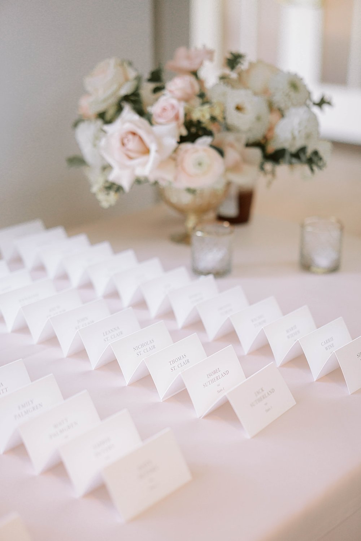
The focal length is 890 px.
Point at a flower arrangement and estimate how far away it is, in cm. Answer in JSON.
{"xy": [193, 125], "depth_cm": 118.3}
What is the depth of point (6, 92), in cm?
125.7
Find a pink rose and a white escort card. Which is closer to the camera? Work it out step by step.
Pink rose: pixel (188, 59), depth ~ 122.9 cm
White escort card: pixel (147, 475), depth ~ 80.4 cm
Compare the depths: 80.4 < 122.9
Closer to the camera: white escort card
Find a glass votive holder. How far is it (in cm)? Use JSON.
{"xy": [321, 244], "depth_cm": 118.1}
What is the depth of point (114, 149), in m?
1.127
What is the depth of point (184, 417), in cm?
89.5
